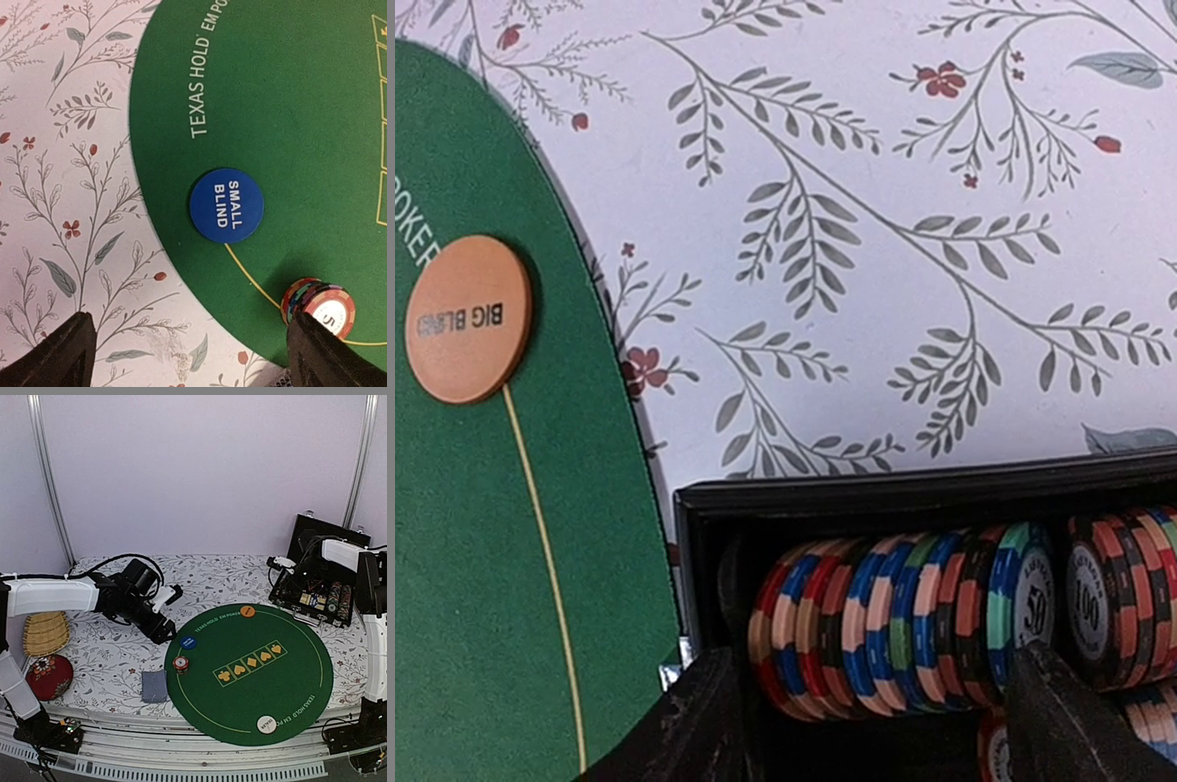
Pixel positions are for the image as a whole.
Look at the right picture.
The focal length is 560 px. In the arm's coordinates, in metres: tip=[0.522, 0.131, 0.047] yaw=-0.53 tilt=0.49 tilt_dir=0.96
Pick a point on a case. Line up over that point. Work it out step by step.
Case: at (995, 477)
Spot straight below the gripper: (876, 672)
Gap right in the picture: about 0.023 m
Gap up in the picture: about 0.036 m
Picture right, in the arm's axes = (cos(yaw), sin(yaw)) = (cos(-0.53), sin(-0.53)) = (0.863, -0.506)
Picture up, in the arm's axes = (-sin(yaw), cos(yaw)) = (0.506, 0.863)
Move = gap right * picture right + gap up * picture up = 0.023 * (0.863, -0.506) + 0.036 * (0.506, 0.863) = (0.038, 0.019) m
New position = tip + move = (0.522, 0.131) + (0.038, 0.019) = (0.560, 0.150) m
Length of the move = sqrt(0.038^2 + 0.019^2) = 0.042 m
Lined up already (within 0.02 m)? 0.042 >= 0.02, so no
